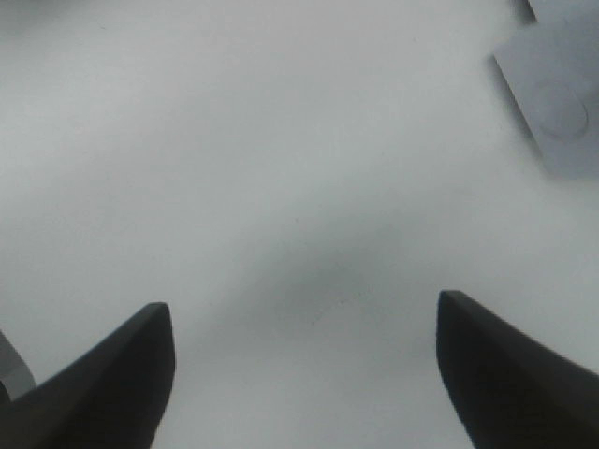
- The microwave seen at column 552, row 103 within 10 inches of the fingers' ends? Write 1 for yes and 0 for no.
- 1
